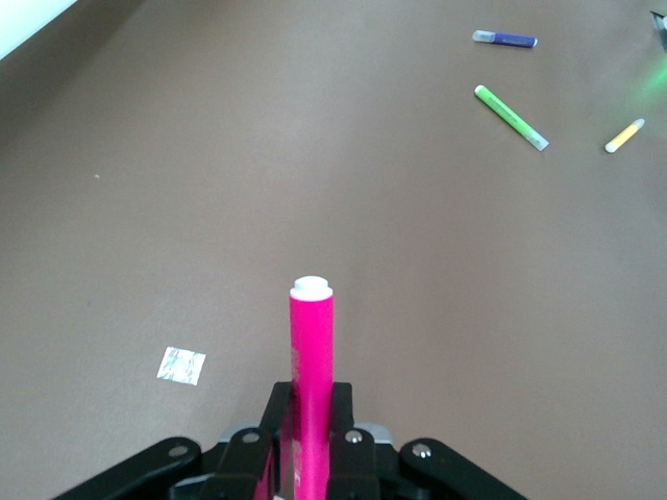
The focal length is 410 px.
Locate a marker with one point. (312, 344)
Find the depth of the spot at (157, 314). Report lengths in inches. 12.7 inches.
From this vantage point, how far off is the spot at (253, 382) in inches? 12.5 inches.
